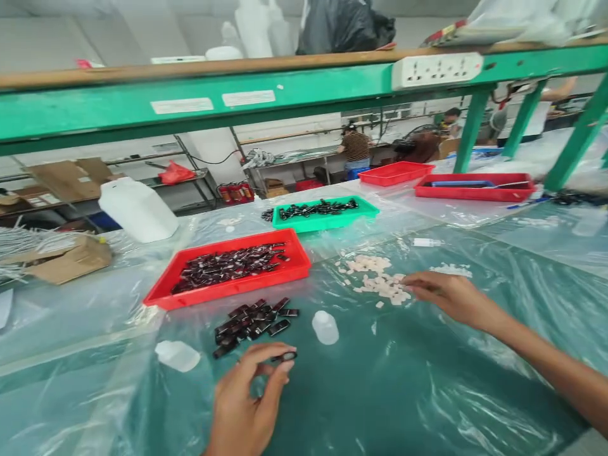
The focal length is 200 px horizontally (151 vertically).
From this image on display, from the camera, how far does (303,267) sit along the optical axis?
1.592 ft

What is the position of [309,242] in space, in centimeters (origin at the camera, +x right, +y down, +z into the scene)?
(1.7, 6.2, 64.2)

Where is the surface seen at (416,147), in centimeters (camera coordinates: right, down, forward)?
(83.7, -79.3, 143.1)

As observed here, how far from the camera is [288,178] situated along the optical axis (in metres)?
3.84

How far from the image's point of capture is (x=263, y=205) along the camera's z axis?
1.05m

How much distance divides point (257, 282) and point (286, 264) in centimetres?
10.1

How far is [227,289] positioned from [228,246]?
0.22m

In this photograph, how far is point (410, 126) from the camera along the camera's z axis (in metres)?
3.07

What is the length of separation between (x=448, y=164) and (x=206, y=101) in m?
1.30

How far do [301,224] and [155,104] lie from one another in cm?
52.5

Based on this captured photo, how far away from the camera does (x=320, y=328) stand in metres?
0.31

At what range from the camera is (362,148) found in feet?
8.33

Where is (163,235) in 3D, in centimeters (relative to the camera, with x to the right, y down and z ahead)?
(-58.3, 4.3, 83.9)

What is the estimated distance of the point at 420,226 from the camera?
624 millimetres

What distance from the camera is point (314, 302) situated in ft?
1.37

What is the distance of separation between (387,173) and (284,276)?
100.3 centimetres

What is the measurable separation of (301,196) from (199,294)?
803mm

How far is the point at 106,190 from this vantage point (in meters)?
0.68
